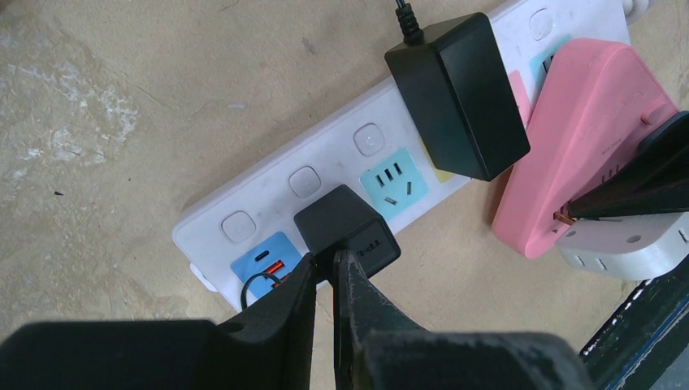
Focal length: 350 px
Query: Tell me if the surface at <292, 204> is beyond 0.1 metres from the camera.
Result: yes
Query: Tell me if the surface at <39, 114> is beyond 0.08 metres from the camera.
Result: yes
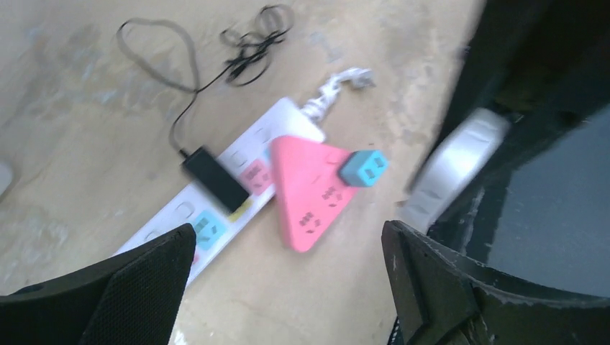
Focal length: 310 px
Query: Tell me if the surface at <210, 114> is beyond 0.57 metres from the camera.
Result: no
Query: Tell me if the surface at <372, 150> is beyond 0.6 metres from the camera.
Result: no
